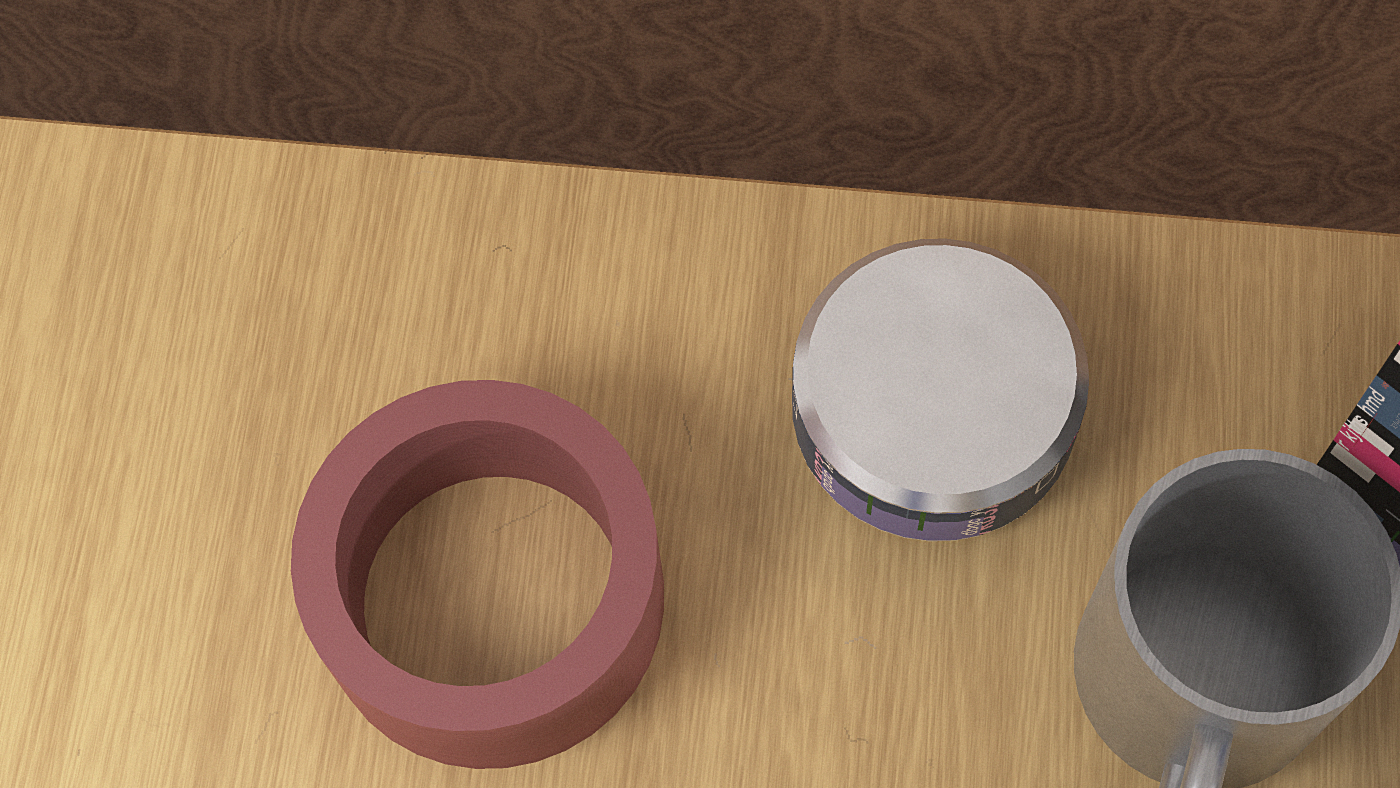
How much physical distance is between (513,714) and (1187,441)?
8.66 inches

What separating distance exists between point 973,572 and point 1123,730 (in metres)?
0.069

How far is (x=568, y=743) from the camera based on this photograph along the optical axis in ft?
2.125

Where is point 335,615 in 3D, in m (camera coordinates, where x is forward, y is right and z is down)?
(0.620, -0.099, 0.060)

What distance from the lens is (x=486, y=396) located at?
2.105 feet

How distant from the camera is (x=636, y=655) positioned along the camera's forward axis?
635 millimetres

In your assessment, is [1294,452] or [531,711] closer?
[531,711]

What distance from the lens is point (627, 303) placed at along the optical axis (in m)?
0.703

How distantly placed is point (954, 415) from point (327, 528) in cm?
17.8

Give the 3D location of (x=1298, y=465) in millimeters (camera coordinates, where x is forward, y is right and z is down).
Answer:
(590, 154, 18)

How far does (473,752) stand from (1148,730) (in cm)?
18.4

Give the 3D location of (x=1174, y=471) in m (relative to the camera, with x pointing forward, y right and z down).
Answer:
(0.590, 0.122, 0.020)

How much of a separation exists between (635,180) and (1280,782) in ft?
0.870

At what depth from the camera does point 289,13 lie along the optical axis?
3.485 feet

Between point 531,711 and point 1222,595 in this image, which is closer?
point 531,711

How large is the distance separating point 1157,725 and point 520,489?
0.658ft

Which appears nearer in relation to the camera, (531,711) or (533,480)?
(531,711)

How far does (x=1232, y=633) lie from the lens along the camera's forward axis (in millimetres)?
656

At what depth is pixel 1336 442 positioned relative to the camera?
0.605 metres

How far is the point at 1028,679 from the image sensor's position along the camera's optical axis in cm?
65.7

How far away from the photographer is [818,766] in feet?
2.131
